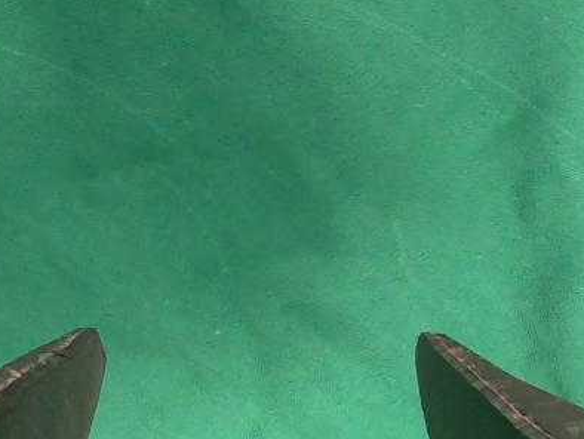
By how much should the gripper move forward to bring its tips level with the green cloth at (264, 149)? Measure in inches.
Roughly 2.5in ahead of the tips.
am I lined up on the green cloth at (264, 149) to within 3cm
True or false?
True
